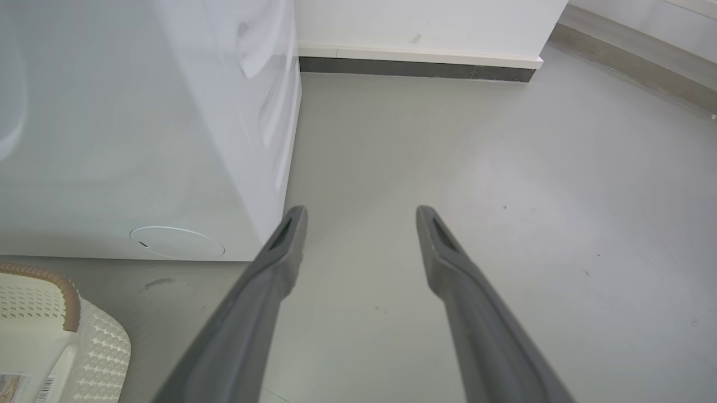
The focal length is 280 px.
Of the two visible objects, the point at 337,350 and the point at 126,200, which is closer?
the point at 126,200

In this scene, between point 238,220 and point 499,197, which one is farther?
point 499,197

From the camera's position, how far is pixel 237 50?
0.861 feet

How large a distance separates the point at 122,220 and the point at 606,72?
4.453 feet

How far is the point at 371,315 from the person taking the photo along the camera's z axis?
0.419 m

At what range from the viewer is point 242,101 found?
0.908 feet

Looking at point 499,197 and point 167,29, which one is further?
point 499,197

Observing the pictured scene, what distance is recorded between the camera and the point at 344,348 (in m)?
0.389

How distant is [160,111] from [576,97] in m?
1.039

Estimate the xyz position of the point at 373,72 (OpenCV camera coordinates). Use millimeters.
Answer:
(48, -376, 821)

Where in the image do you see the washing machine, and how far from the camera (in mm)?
(140, 140), 216 mm

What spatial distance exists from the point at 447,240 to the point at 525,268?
0.479 metres

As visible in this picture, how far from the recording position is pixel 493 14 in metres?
0.694

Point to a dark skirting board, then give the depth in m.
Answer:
(414, 68), 0.808 m

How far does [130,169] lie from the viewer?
0.796 ft

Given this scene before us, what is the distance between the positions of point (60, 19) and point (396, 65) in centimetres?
77.6

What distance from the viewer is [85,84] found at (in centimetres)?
17.4

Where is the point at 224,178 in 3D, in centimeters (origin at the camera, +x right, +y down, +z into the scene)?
(-12.5, -1.9, 25.9)

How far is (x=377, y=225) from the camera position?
51.7 centimetres
